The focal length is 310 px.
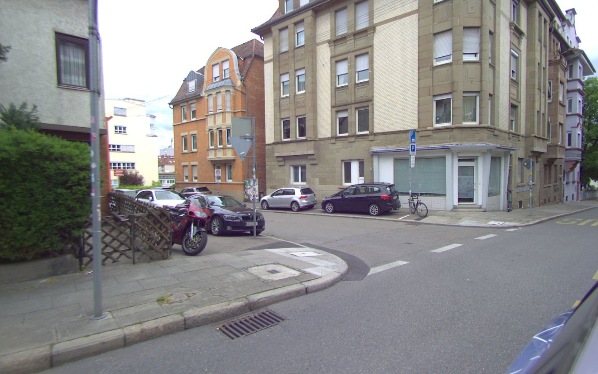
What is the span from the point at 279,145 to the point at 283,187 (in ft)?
15.7

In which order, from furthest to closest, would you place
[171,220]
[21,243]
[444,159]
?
[444,159], [171,220], [21,243]

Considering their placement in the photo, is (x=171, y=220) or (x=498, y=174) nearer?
(x=171, y=220)

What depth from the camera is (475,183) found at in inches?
659

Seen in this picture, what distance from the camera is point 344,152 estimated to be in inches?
815

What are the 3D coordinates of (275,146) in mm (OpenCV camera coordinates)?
(-1507, -2736, 23946)

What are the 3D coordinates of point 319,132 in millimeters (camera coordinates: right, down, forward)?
(1735, -3451, 21896)

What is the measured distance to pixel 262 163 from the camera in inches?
1150

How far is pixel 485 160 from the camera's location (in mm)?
16531

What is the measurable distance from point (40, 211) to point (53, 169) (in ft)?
2.08

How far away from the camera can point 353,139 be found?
2012 cm

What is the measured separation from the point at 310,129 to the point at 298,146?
4.99ft

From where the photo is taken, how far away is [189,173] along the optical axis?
32.9 metres

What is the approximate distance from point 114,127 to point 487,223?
68.9 metres

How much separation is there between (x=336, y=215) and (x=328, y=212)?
750 mm

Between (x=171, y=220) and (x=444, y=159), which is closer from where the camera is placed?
(x=171, y=220)

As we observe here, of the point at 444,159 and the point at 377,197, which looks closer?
the point at 377,197

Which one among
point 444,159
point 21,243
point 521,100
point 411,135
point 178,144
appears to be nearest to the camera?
point 21,243

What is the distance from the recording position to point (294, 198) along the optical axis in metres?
19.2

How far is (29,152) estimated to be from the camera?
4.39m

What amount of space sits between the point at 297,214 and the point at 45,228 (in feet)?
44.2

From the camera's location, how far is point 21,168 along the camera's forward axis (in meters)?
4.36

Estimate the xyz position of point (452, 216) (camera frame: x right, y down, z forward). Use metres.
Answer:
(7.46, 1.50, 14.69)
